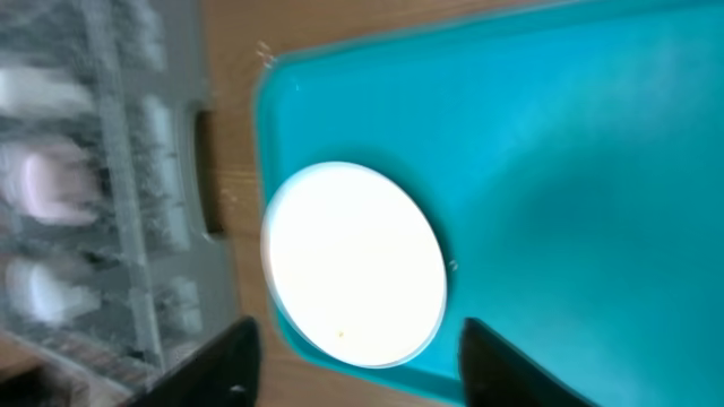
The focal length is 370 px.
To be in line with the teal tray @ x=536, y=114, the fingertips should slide 12.3 centimeters right.
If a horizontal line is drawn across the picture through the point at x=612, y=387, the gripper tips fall above it.
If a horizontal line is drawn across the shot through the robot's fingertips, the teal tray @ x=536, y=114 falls above it.
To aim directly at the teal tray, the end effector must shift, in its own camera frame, up.
